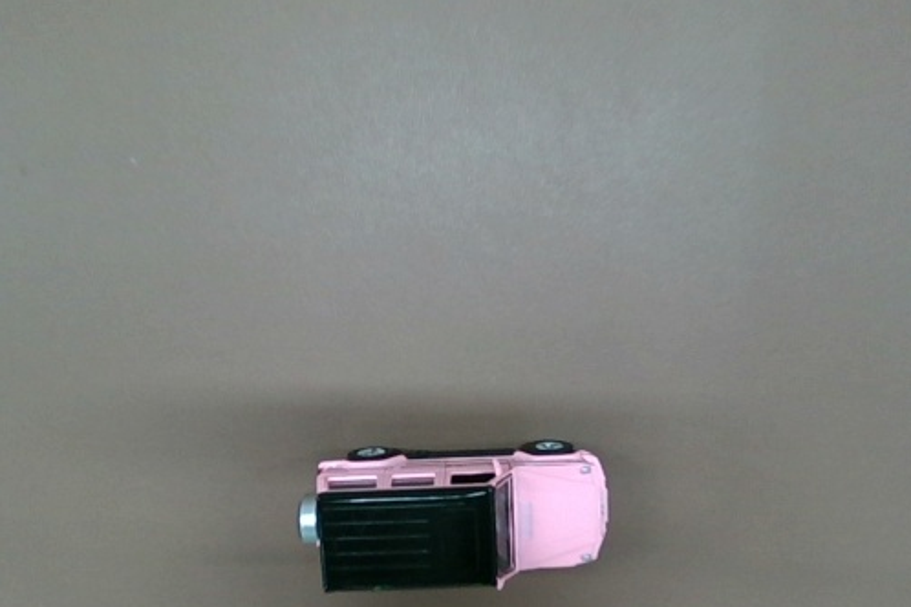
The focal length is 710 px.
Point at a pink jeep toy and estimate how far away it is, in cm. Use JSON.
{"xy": [394, 518], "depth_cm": 28.4}
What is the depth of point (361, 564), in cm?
28.7
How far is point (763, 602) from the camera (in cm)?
33.6
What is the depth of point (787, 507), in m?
0.33
